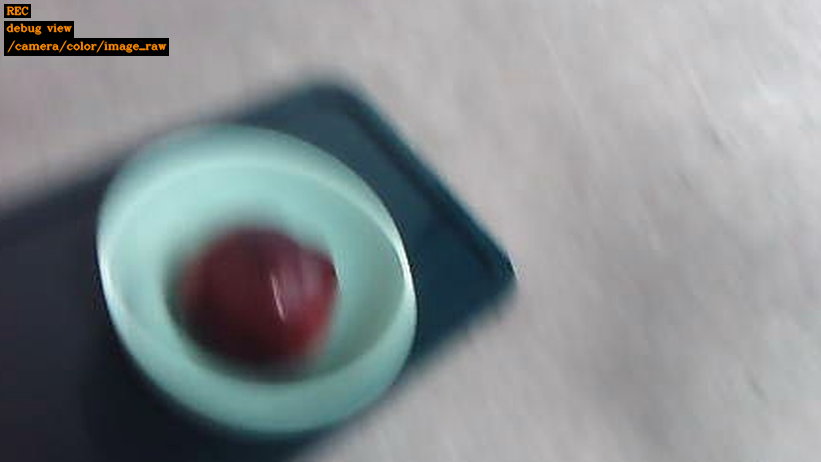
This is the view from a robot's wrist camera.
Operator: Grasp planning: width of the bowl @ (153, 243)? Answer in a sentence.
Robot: For the bowl @ (153, 243), the width is 12.6 cm.
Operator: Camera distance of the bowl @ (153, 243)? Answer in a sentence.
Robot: Looking through the camera, the bowl @ (153, 243) is about 35.5 cm away.
